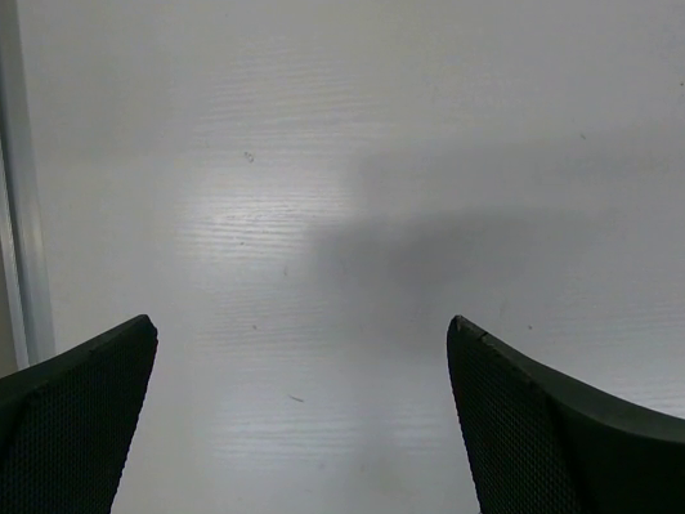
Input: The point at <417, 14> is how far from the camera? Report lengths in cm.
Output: 32.5 centimetres
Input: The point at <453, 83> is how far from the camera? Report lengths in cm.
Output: 32.8 centimetres
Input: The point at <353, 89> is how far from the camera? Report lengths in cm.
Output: 33.1 centimetres
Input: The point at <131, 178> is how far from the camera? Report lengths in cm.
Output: 34.3 centimetres
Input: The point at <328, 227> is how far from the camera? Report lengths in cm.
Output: 34.0 centimetres
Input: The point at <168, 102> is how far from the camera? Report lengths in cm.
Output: 33.7 centimetres
